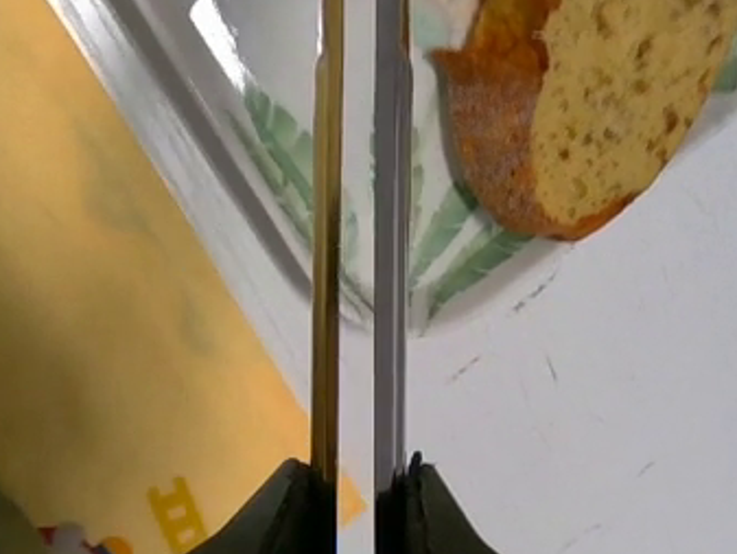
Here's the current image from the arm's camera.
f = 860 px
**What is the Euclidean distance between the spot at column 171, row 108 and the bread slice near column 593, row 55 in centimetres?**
12.2

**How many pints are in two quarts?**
Four pints

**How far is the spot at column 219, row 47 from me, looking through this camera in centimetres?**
23.9

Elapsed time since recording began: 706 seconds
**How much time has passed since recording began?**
706 seconds have passed since recording began.

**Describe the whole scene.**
A piece of bread with a brown crust rests on a plate decorated with green leaves, on a white surface with a few dark scuff marks. A yellow-orange area with a small ladder-like print is on the left. Two long, thin gripper fingers reach up through the middle of the view.

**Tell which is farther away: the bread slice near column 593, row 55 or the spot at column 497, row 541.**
spot at column 497, row 541

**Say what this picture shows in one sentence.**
A gripper's two narrow fingers extend over a white surface and a leaf-patterned plate with a slice of bread on it.

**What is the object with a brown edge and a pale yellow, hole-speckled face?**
It looks like a slice of bread.

